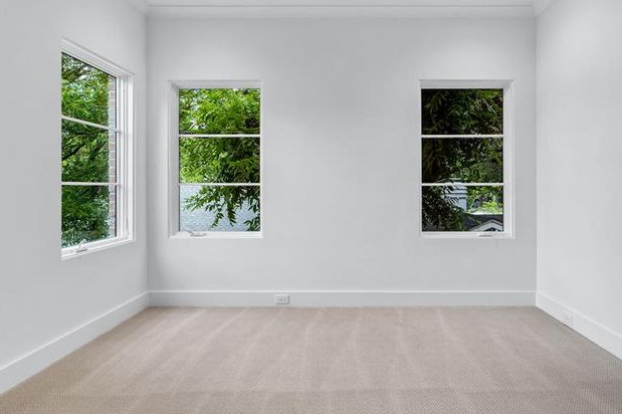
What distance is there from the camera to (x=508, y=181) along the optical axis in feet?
15.1

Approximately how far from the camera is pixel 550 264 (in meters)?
4.28

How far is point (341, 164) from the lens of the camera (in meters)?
4.61

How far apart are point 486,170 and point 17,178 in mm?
3863

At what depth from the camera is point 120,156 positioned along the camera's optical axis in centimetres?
437

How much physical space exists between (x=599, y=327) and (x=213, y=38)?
4.07 m

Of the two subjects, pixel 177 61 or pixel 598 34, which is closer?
pixel 598 34

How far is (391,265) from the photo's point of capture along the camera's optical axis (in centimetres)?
463

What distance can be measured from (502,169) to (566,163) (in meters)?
0.78

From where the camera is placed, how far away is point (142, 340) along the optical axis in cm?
371

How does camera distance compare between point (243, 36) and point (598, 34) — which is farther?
point (243, 36)

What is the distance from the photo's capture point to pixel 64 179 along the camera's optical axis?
3.51 metres

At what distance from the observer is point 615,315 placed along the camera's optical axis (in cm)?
324

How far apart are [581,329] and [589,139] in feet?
4.81

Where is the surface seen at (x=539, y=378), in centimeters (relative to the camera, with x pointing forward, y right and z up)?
(287, 137, -102)

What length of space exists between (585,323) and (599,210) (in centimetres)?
89

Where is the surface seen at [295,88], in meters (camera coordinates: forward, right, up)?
(4.62, -0.14, 1.13)

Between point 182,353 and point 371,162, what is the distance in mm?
2364

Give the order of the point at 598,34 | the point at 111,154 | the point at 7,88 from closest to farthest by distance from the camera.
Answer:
the point at 7,88 < the point at 598,34 < the point at 111,154

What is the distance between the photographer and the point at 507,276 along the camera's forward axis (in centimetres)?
458

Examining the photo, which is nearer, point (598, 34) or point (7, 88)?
point (7, 88)

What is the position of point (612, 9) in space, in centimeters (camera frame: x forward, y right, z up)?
(319, 206, 135)

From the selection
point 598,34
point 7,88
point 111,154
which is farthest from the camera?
point 111,154
